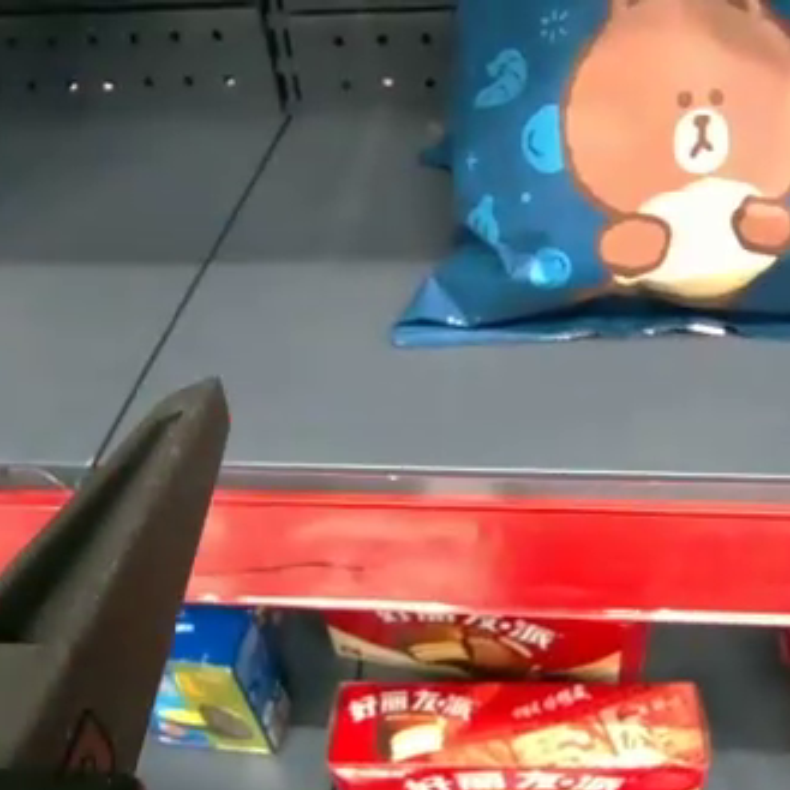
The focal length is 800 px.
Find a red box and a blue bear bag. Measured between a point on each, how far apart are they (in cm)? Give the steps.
Red box: at (534, 757), depth ≈ 50.4 cm
Blue bear bag: at (683, 147), depth ≈ 27.2 cm
Difference across the image ≈ 30.7 cm
Depth difference = 50.4 − 27.2 = 23.2 cm
Straight-line distance = √(difference across the image² + depth difference²) = √(30.7² + 23.2²) = 38.5 cm
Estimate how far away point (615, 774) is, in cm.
50.3
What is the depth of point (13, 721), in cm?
6.7
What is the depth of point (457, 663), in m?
0.617
